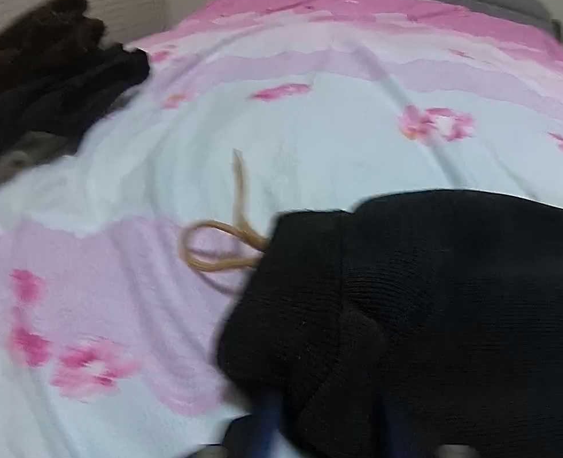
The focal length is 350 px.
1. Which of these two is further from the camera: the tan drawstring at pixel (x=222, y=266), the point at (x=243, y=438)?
the tan drawstring at pixel (x=222, y=266)
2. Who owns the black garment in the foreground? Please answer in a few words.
The photo cannot show that.
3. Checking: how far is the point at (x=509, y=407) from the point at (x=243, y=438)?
approximately 0.088 m
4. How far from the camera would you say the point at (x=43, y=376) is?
approximately 0.130 m
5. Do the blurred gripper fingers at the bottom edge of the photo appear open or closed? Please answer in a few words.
They appear open.
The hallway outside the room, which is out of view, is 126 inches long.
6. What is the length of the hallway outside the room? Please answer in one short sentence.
The hallway is 126 inches long.
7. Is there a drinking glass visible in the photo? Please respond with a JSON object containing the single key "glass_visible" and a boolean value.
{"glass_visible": false}
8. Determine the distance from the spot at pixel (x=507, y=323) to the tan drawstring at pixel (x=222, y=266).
approximately 0.142 m
